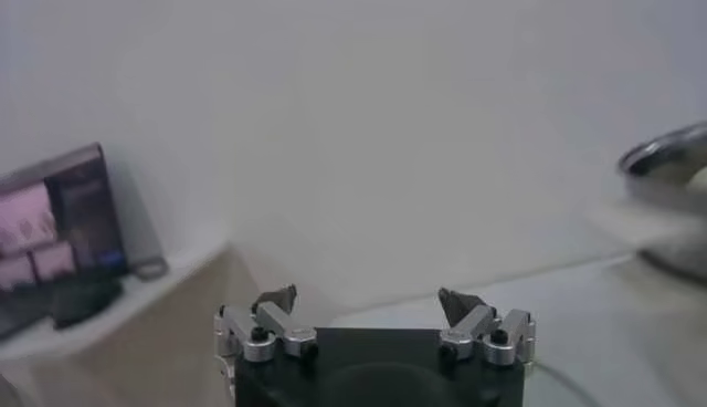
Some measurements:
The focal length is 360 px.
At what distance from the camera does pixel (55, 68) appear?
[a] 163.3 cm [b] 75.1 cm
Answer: [b] 75.1 cm
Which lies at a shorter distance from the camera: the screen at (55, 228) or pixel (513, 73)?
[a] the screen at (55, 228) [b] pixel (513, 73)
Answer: [b] pixel (513, 73)
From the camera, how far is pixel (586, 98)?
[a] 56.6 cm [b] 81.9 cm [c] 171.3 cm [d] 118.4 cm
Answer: [a] 56.6 cm
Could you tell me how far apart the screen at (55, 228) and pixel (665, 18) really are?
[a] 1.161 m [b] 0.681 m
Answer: [a] 1.161 m
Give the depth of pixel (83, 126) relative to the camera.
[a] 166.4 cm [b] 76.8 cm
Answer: [b] 76.8 cm
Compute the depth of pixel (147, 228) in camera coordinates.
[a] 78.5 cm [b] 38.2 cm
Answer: [a] 78.5 cm
